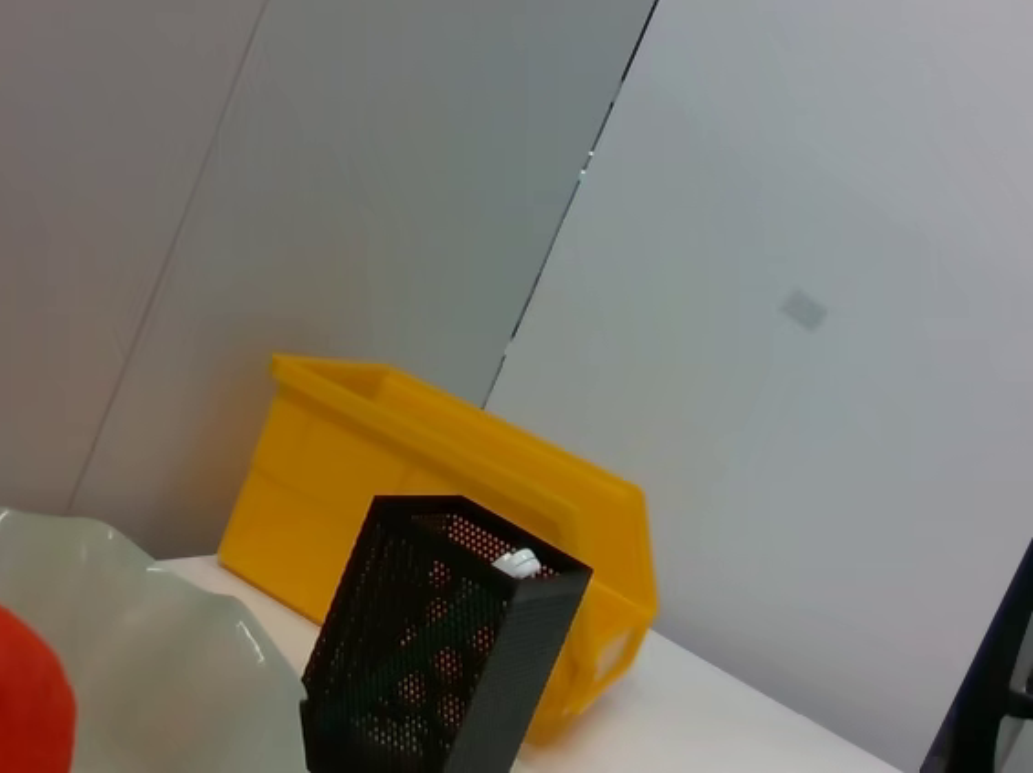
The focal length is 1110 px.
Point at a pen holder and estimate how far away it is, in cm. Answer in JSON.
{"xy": [430, 664], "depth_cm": 41.7}
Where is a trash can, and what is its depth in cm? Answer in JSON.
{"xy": [412, 463], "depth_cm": 54.9}
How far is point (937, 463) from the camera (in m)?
0.794
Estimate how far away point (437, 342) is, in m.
0.807
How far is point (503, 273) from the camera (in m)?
0.848
